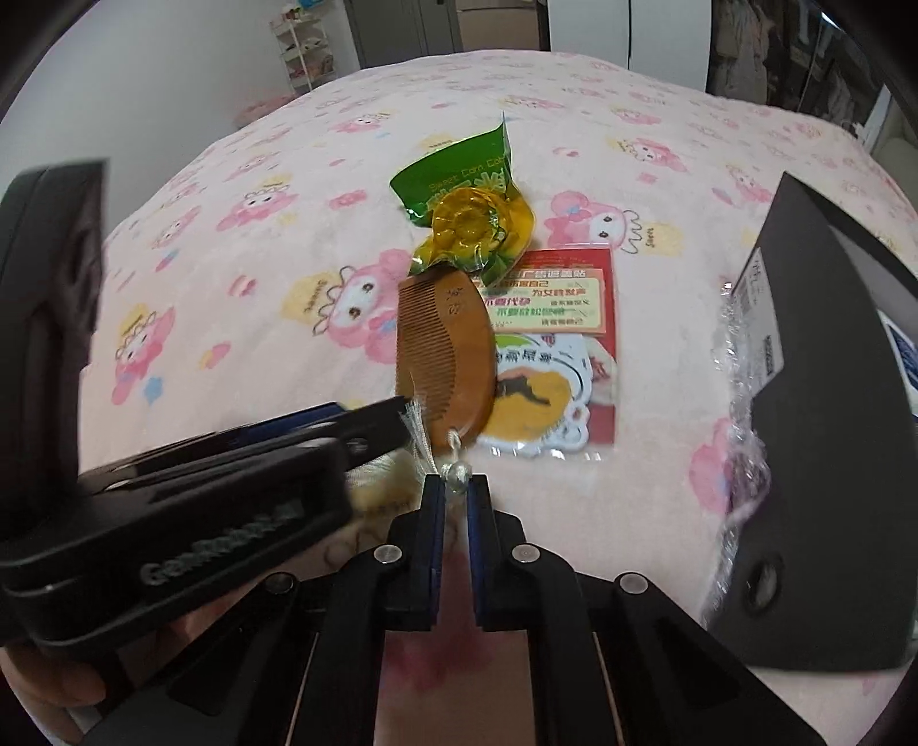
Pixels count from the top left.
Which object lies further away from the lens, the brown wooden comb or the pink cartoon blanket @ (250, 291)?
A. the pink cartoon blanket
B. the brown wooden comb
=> A.
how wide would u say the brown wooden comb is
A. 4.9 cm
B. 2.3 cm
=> A.
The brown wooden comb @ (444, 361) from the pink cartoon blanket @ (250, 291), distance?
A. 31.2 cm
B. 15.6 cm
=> B.
